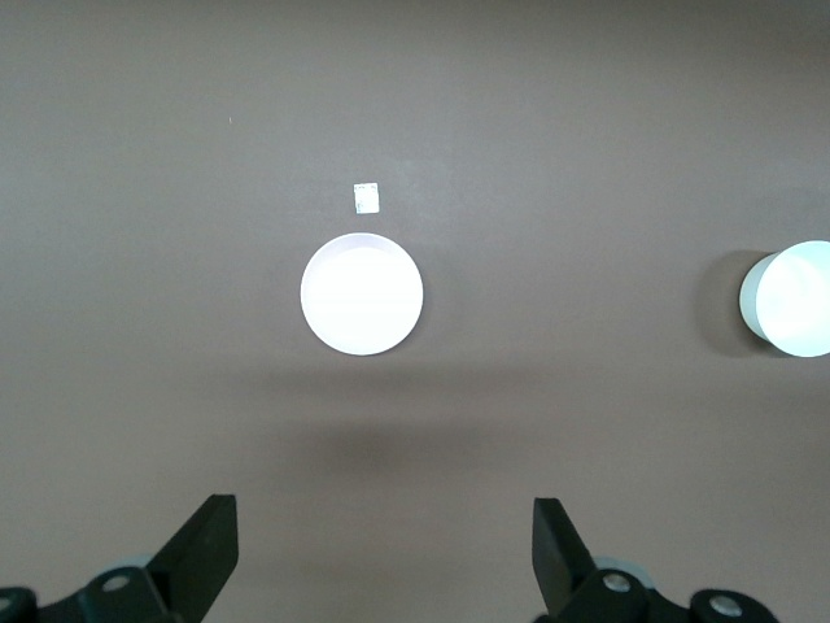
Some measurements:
If I rotate the picture 270 degrees clockwise, is the gripper above or below the small white tag at column 368, row 197?
=> above
If the gripper moved left, as seen from its wrist camera, would that carry it toward the small white tag at column 368, row 197?
=> yes
